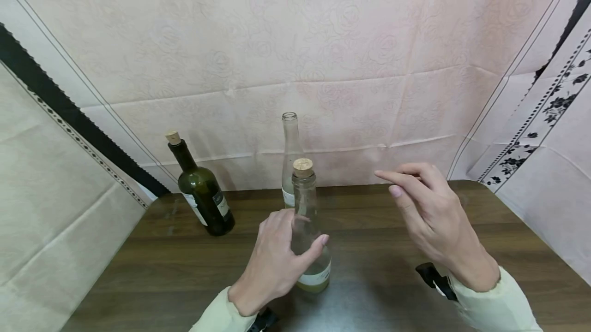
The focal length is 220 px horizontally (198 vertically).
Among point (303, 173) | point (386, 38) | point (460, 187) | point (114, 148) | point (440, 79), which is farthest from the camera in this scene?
point (460, 187)

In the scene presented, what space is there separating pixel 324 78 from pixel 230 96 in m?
0.192

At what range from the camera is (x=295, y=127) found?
414mm

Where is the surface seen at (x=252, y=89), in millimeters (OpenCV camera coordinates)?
(-90, -172, 441)

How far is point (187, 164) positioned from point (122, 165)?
272 mm

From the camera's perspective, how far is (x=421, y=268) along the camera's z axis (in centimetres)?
32.5

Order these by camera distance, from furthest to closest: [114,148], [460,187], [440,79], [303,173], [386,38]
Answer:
[460,187]
[114,148]
[440,79]
[386,38]
[303,173]

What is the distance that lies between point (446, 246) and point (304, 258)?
0.560 ft

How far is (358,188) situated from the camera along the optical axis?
66.0 cm

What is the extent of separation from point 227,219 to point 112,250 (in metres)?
0.286

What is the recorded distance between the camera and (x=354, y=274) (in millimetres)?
457

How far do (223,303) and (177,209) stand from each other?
45.4cm

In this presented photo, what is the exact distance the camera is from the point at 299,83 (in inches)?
17.17

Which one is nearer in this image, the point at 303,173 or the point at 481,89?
the point at 303,173

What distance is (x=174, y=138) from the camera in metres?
0.386

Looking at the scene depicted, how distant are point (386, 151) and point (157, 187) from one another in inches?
26.67

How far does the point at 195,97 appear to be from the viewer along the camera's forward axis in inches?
17.27

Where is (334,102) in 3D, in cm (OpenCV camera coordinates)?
(7.7, -14.8, 45.5)

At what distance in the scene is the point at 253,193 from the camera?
0.682 m

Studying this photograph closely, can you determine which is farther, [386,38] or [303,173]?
[386,38]

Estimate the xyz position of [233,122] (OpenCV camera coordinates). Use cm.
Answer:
(-14.3, -11.0, 49.5)

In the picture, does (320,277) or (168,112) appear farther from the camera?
(168,112)

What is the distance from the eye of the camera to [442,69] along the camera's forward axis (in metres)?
0.437
